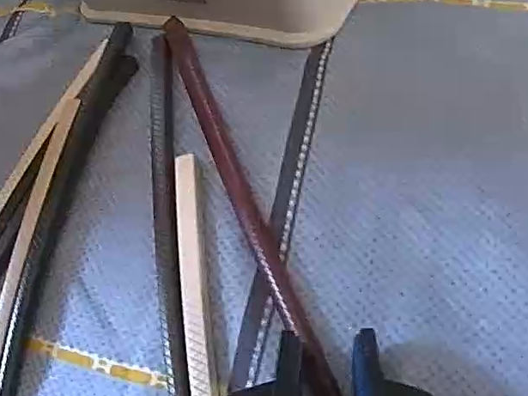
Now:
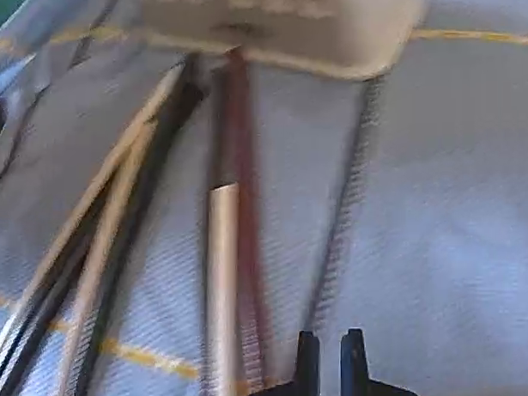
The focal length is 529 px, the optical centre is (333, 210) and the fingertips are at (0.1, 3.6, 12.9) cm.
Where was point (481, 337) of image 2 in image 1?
[453, 321]
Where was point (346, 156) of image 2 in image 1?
[294, 130]
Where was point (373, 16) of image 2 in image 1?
out of view
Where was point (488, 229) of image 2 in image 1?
[454, 206]
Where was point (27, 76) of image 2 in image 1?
out of view
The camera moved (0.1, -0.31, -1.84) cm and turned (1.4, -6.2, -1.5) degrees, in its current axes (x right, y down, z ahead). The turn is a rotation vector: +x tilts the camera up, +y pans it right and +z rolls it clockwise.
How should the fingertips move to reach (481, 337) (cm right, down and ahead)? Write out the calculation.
Same point in image 1: (453, 321)
Lens distortion: too large to triangulate
Depth by eye ≈ 14.4 cm
Right of the camera ≈ 4.2 cm
Down from the camera ≈ 3.6 cm
Offset = (right, down, depth) − fingertips = (4.2, 3.6, 14.4) − (0.1, 3.6, 12.9) = (4.1, 0.0, 1.5) cm
Would closing now pinch that exact spot? maybe
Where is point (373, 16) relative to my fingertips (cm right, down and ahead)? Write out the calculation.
Same point in image 1: out of view, so can't triangulate
Depth by eye ≈ 19.2 cm
Right of the camera ≈ 1.5 cm
Down from the camera ≈ -7.4 cm
Offset = (right, down, depth) − fingertips = (1.5, -7.4, 19.2) − (0.1, 3.6, 12.9) = (1.4, -11.0, 6.3) cm
Would closing now pinch that exact spot? no
